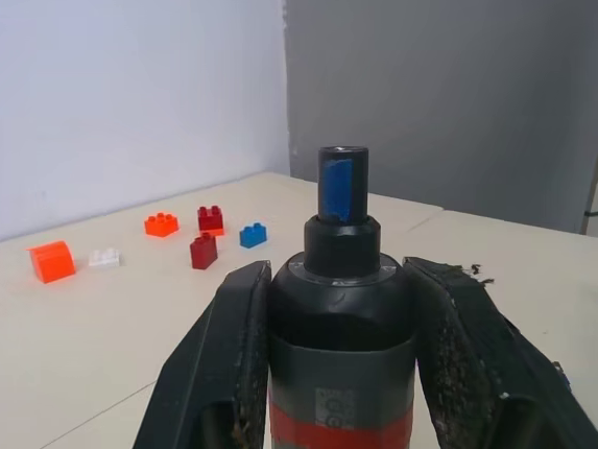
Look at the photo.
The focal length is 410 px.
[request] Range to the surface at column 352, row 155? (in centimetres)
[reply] Somewhere near 7.9 cm.
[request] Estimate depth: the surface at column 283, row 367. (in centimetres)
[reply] The surface at column 283, row 367 sits about 8.5 cm away.
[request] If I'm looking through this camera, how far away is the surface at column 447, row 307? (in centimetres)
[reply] Roughly 7.2 cm.
